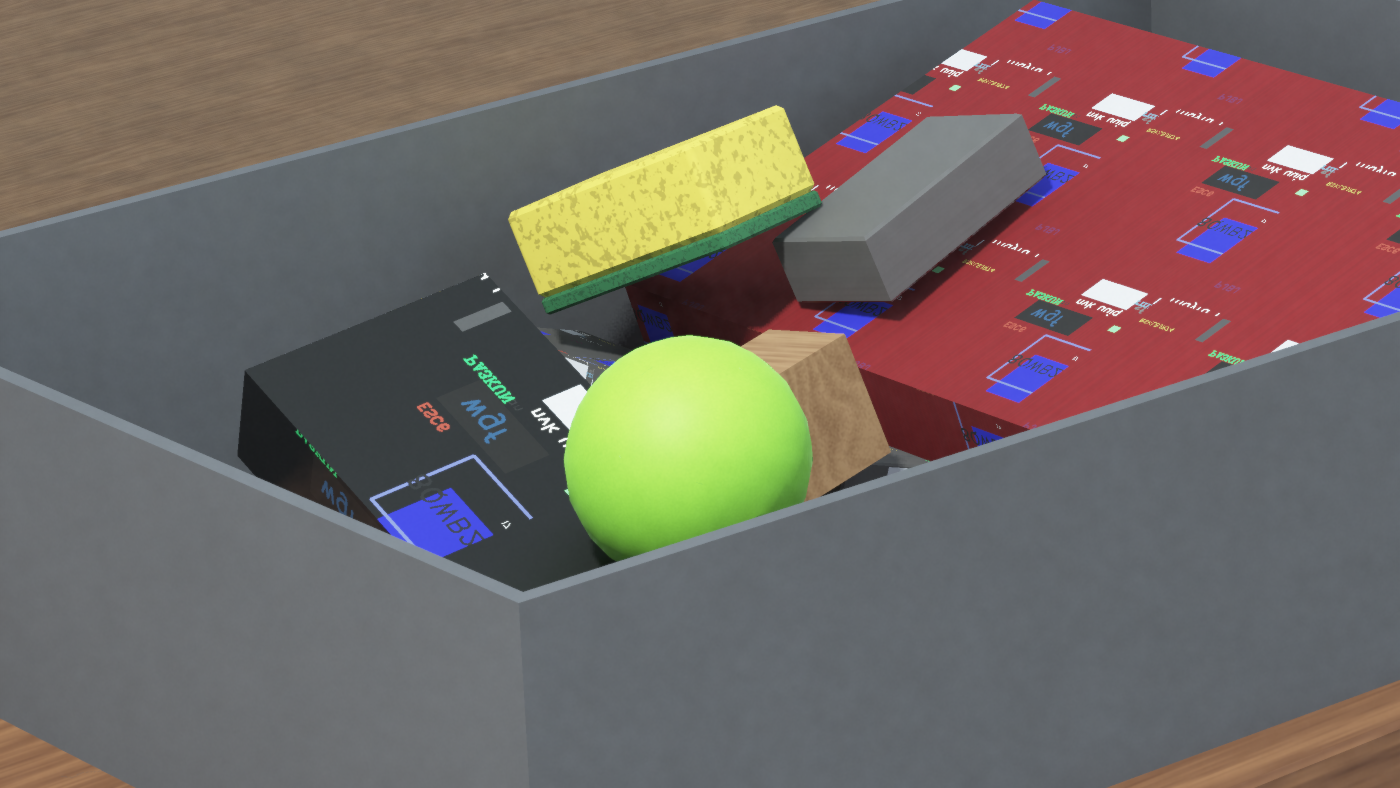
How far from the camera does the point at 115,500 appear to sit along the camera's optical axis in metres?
1.881

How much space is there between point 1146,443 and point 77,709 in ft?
1.143

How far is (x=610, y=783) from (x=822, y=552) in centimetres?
9.4

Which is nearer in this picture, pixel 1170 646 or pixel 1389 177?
pixel 1170 646

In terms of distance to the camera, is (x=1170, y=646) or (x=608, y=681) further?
(x=1170, y=646)

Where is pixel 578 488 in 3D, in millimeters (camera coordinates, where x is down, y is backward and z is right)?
(29, -1863, -37)

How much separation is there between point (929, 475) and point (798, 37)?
1.569ft

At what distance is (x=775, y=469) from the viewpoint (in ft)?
6.082

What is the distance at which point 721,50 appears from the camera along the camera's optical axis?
223.3 cm

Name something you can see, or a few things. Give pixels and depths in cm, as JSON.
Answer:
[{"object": "block", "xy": [909, 208], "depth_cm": 209.2}]

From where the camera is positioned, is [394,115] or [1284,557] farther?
[394,115]

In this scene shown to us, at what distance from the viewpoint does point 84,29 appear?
560.8 centimetres

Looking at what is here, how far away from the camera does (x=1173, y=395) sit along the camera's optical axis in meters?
1.858

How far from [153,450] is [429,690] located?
0.143 metres

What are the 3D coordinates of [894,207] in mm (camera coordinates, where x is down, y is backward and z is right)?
(-63, -2093, 66)

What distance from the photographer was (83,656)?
1.920 metres

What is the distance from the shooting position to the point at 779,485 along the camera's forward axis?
1857 mm

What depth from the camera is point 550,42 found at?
5.499m
